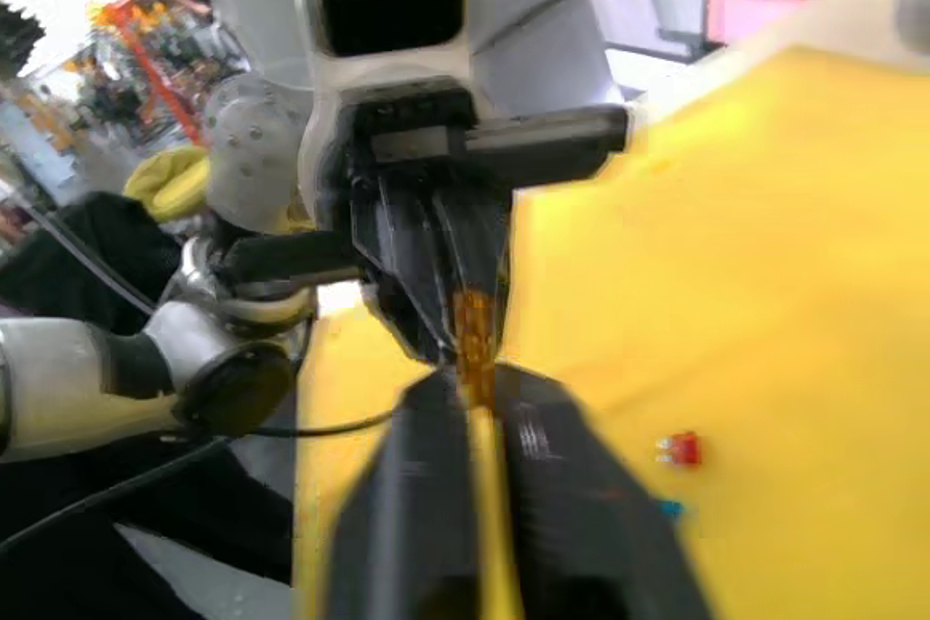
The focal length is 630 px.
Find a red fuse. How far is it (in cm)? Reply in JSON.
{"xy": [679, 449], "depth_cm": 29.9}
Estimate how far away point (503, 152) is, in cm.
15.9
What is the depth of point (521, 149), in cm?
15.9
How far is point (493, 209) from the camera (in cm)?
14.9
